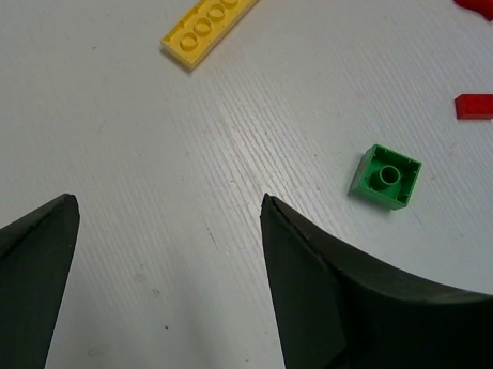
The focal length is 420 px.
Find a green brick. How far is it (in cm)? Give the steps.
Pixel: (386, 174)
Endpoints: (376, 202), (395, 152)
Span in pixels = sqrt((395 - 376)^2 + (202 - 152)^2) = 53 px
Actual span: about 3.5 cm
Depth = focal length * actual span / span in pixels = 420 * 3.5 / 53 = 27.7 cm
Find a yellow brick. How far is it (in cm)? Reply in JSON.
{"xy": [189, 41], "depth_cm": 31.9}
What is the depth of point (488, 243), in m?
0.276
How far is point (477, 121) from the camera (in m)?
0.298
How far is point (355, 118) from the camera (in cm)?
30.3
